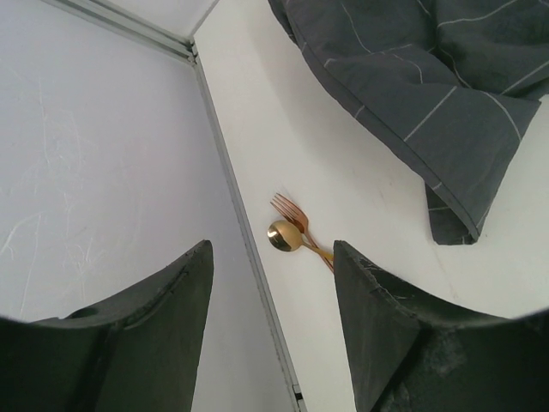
**Question:** Looking at this photo, what's the depth of the surface at 369,60?
(A) 27.1cm
(B) 16.5cm
**Answer:** (A) 27.1cm

**Question:** What's the camera's distance to the surface at 83,67?
(A) 212.1cm
(B) 48.9cm
(C) 130.0cm
(D) 79.7cm
**Answer:** (B) 48.9cm

**Question:** How far is the surface at 449,315 from me, looking through this camera?
(A) 6.8cm
(B) 24.5cm
(C) 10.4cm
(D) 16.0cm
**Answer:** (A) 6.8cm

**Question:** The surface at 532,246 or the surface at 21,269, farther from camera?
(A) the surface at 532,246
(B) the surface at 21,269
**Answer:** (B) the surface at 21,269

**Question:** depth from camera for the surface at 457,203
(A) 26.8cm
(B) 18.7cm
(C) 13.0cm
**Answer:** (A) 26.8cm

**Question:** From the surface at 21,269, how far is the surface at 457,203?
(A) 25.2cm
(B) 40.9cm
**Answer:** (B) 40.9cm

**Question:** What's the depth to the surface at 524,114?
(A) 40.9cm
(B) 25.5cm
**Answer:** (B) 25.5cm

